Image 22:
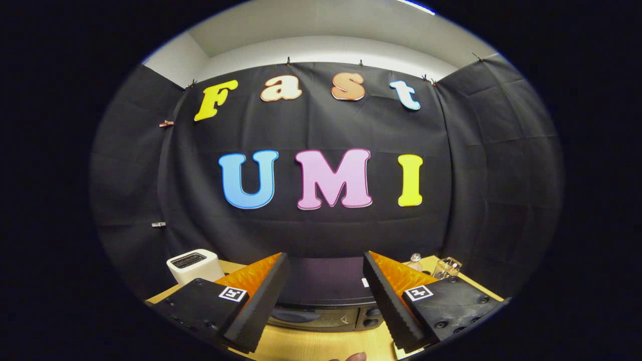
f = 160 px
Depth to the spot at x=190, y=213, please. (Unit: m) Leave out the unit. 0.723
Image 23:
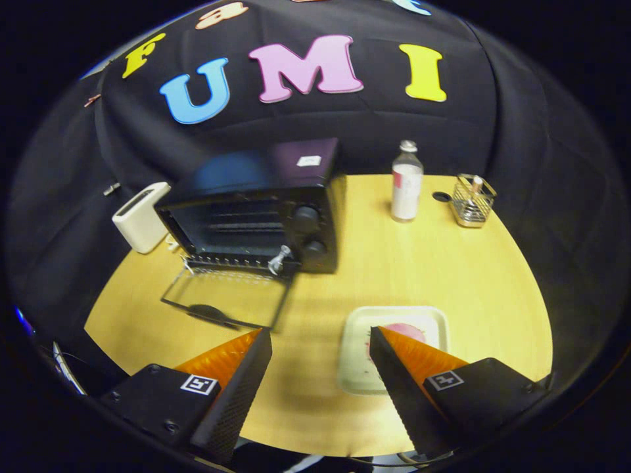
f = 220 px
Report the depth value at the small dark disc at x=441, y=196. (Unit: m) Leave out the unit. 0.517
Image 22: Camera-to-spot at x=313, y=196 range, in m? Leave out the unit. 0.778
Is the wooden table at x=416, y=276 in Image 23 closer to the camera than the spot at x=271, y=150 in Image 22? Yep
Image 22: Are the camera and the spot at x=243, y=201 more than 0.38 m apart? Yep
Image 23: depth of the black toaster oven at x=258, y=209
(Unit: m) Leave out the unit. 0.483
